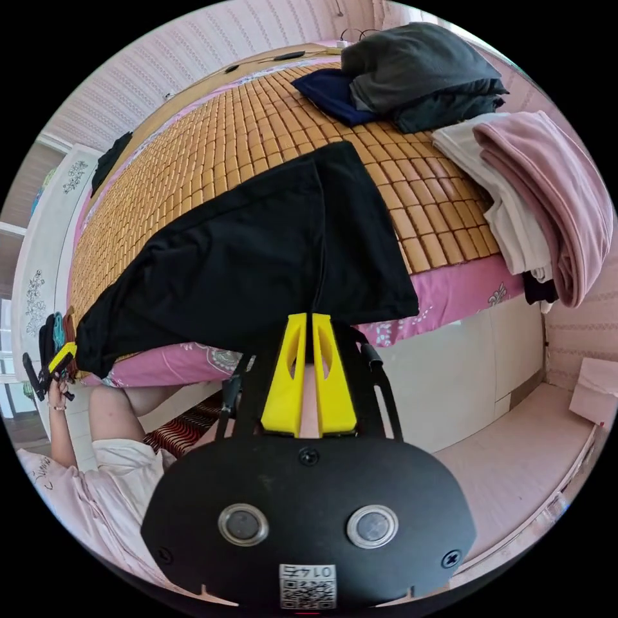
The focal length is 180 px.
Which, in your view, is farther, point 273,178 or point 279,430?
point 273,178

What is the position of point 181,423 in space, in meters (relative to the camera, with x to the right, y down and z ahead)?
(-0.417, 0.345, 0.433)

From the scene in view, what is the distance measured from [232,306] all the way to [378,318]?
0.193 meters

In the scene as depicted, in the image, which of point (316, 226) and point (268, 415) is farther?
point (316, 226)

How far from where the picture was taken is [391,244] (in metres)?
0.208

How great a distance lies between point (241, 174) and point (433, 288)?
36.5 cm

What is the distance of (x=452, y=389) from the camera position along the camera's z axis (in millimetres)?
737

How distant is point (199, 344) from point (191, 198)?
0.294 meters

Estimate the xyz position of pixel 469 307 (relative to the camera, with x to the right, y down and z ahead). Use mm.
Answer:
(244, -14, 217)

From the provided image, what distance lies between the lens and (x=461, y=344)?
734 mm

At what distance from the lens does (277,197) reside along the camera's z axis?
0.753 feet

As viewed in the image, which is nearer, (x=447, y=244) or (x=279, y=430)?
(x=279, y=430)

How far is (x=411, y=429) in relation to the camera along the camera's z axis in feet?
2.525

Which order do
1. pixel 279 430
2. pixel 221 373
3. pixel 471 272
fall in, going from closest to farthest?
pixel 279 430 < pixel 471 272 < pixel 221 373

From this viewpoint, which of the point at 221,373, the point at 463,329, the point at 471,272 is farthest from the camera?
the point at 463,329

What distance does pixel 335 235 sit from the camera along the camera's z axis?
22.0 centimetres

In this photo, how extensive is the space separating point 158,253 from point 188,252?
0.284 feet

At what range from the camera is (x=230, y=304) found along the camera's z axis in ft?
0.783

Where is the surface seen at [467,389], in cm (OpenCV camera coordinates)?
(84.8, 39.6, 71.9)

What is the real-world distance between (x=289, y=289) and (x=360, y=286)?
90 mm

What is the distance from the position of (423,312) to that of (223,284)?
0.283m

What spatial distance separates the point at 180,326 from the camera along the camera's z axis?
25.2 cm

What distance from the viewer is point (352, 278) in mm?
217
